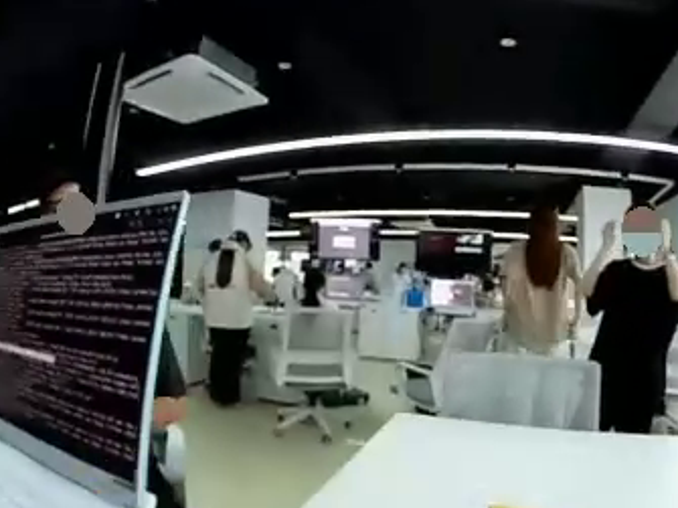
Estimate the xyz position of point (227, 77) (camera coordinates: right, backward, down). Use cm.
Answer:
(-84.9, -305.4, -139.3)

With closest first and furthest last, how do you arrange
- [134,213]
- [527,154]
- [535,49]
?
[134,213] < [535,49] < [527,154]

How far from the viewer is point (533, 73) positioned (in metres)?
3.164

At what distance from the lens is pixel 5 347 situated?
0.328 m

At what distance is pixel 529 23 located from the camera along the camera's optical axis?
2499 millimetres

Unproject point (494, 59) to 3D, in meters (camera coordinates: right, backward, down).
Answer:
(1.228, -3.059, -1.622)

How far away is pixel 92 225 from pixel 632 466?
0.926 m

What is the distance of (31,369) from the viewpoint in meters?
0.305

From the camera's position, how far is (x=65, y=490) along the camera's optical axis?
239mm

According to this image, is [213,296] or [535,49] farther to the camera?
[213,296]

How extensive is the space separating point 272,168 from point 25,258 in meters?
4.995

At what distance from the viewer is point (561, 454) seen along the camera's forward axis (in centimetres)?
70.2

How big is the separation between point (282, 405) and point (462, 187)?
141.07 inches

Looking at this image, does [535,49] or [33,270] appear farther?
[535,49]

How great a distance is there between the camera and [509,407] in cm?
97.7

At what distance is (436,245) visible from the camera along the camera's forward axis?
3.561 metres

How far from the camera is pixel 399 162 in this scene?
5083 millimetres

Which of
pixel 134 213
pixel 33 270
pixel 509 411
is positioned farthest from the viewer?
pixel 509 411

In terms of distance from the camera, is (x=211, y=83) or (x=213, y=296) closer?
(x=211, y=83)

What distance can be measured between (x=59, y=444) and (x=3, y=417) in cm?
11.1

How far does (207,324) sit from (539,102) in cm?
365.9

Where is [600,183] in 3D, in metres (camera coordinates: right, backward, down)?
(3.663, -5.219, -1.153)

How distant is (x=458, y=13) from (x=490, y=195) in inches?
131.13
